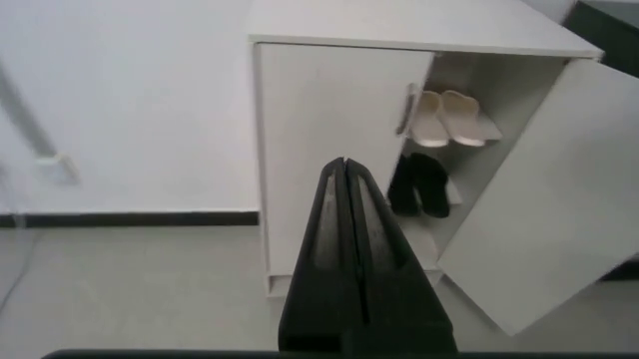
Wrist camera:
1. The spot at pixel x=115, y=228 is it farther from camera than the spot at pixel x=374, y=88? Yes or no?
yes
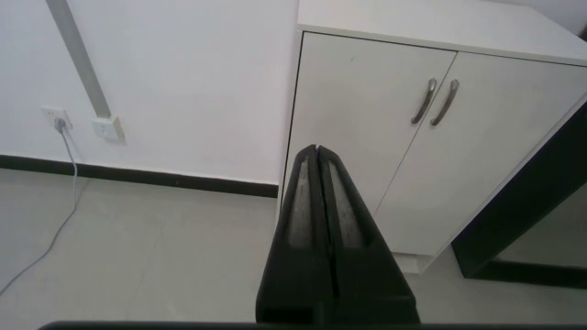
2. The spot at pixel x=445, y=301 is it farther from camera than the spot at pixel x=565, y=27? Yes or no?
yes
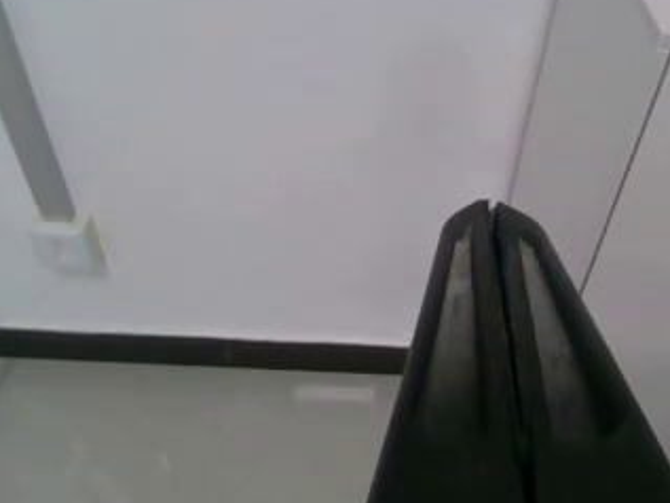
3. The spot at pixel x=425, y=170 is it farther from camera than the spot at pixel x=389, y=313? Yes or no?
no
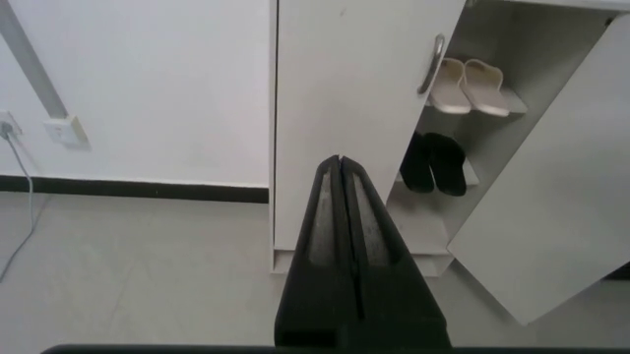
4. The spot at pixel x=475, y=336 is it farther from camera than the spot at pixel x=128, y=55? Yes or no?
yes
